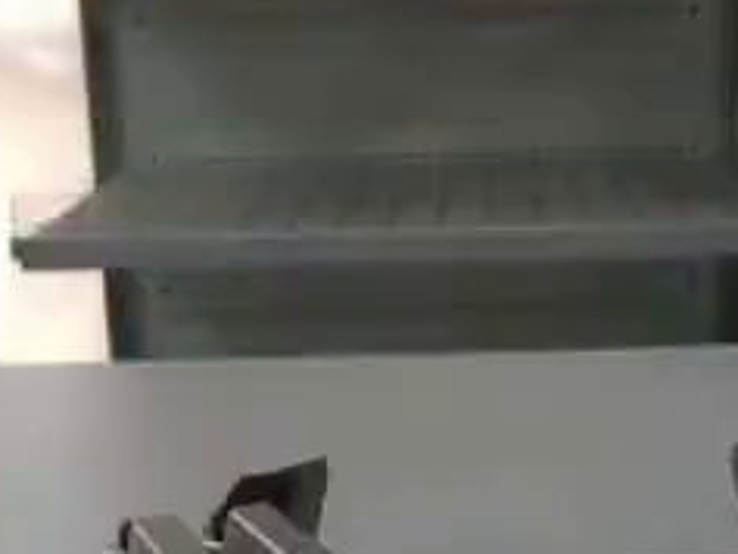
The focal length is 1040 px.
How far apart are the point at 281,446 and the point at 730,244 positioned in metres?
0.77

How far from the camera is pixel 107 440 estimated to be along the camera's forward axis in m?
0.55

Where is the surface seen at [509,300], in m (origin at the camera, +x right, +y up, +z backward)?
(0.214, -0.035, -1.540)

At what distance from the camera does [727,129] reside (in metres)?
1.45

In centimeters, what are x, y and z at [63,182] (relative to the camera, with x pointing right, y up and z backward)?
(-49.9, 15.9, -180.0)

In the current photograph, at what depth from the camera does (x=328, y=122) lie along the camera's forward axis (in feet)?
4.99

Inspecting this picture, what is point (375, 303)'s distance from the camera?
156.3 centimetres

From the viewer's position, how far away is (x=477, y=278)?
153.5 cm

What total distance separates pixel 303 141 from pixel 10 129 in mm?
559

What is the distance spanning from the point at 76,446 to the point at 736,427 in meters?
0.34

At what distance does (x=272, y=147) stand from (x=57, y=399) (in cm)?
96.7

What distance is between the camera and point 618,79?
1455 millimetres

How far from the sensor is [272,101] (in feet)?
4.99

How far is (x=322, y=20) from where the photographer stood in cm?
147.9

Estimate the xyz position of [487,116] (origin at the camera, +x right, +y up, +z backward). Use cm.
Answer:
(17.5, 23.3, -149.2)

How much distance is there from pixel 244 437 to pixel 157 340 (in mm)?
1106

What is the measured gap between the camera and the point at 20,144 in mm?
1795
